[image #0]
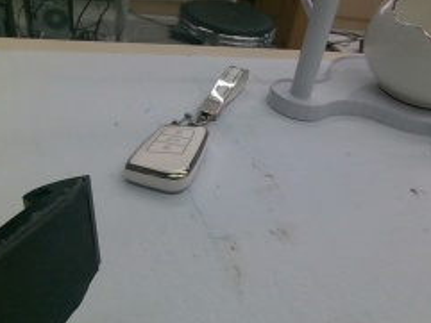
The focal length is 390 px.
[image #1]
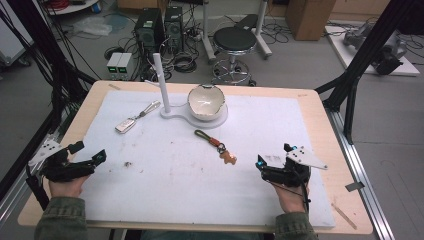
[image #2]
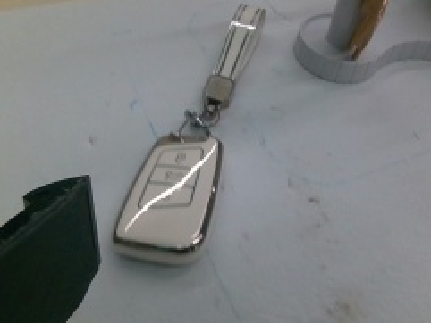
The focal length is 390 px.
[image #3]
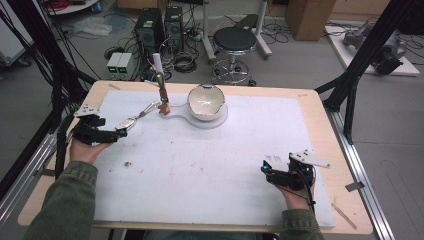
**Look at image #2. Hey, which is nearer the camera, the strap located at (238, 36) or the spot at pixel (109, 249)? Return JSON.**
{"result": "spot at pixel (109, 249)"}

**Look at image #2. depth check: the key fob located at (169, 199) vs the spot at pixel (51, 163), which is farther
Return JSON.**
{"result": "spot at pixel (51, 163)"}

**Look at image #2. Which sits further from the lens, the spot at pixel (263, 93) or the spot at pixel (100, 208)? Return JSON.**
{"result": "spot at pixel (263, 93)"}

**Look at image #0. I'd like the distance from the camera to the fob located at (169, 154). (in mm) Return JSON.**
{"result_mm": 253}

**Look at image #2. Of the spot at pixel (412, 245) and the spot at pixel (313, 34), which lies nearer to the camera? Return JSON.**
{"result": "spot at pixel (412, 245)"}

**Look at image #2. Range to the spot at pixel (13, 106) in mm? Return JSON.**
{"result_mm": 227}

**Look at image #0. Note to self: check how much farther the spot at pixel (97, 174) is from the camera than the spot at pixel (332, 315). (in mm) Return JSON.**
{"result_mm": 63}

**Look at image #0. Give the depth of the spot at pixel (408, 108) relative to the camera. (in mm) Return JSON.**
{"result_mm": 378}

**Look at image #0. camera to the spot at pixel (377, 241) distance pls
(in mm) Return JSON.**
{"result_mm": 237}

